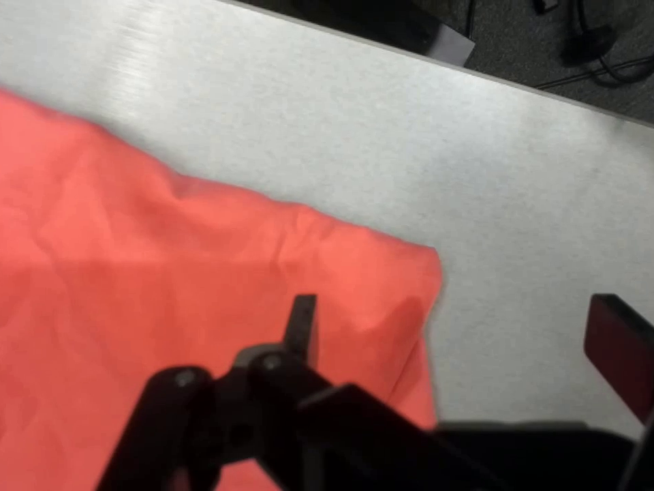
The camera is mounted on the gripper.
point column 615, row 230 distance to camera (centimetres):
27.3
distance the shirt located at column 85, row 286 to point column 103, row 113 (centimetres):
9.4
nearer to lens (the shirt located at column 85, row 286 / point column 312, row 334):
point column 312, row 334
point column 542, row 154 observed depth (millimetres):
266
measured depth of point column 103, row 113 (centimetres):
27.0
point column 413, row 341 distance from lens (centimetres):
28.2
